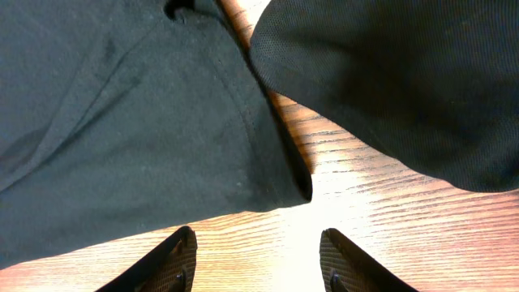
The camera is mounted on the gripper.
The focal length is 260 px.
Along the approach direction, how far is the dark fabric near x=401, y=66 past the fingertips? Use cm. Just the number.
4.7
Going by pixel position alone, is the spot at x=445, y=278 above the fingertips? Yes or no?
No.
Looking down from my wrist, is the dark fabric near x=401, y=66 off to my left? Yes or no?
No.
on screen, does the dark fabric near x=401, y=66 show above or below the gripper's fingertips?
Above.
